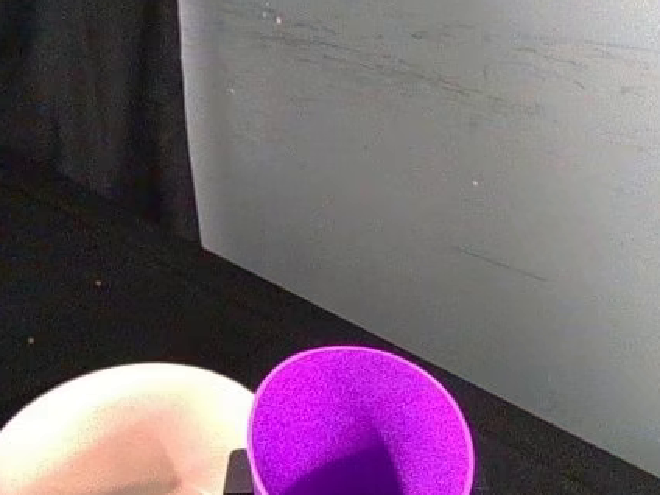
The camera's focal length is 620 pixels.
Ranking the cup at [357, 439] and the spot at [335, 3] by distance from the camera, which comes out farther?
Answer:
Farther: the spot at [335, 3]
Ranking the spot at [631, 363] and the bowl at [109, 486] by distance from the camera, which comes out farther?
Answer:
Farther: the spot at [631, 363]
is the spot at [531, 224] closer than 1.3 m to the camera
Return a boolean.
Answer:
True
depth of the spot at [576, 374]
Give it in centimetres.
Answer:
Maybe 74.4 cm.
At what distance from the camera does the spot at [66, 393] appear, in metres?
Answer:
Its depth is about 0.307 m.
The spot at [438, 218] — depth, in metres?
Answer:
Looks like 0.789 m.
